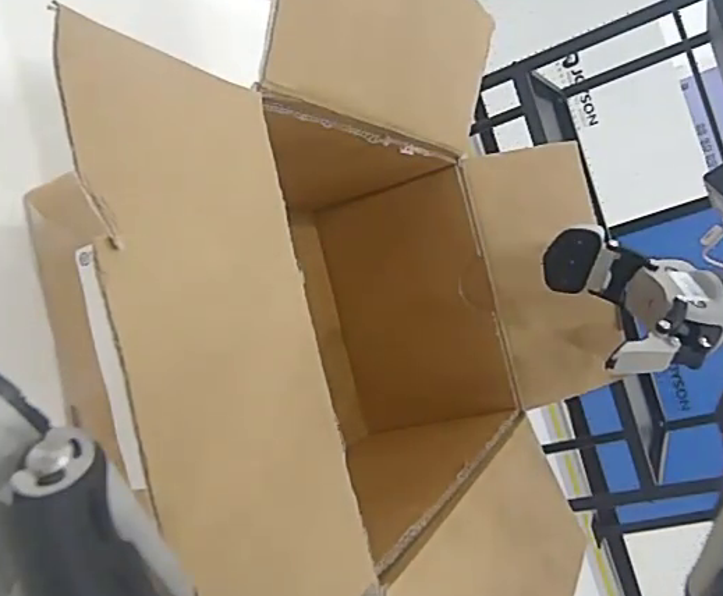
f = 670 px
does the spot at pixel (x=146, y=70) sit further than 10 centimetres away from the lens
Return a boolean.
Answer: True
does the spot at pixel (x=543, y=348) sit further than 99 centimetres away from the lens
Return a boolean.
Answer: False
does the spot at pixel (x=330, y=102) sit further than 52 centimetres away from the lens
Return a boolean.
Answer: False
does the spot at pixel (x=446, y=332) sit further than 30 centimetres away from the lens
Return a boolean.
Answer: True
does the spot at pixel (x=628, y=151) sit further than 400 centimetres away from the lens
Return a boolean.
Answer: False
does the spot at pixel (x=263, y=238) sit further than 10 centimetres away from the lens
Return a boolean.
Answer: True
